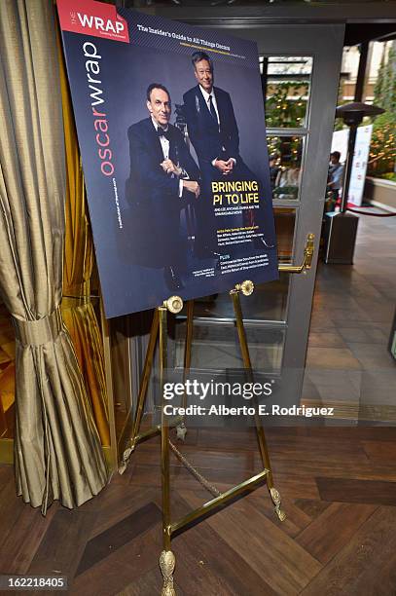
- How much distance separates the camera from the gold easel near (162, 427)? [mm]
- 1448 mm.
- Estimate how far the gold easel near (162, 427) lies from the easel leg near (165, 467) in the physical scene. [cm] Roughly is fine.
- 12 cm.
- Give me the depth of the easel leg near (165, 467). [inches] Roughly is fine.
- 58 in.
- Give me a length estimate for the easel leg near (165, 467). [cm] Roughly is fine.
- 80 cm.
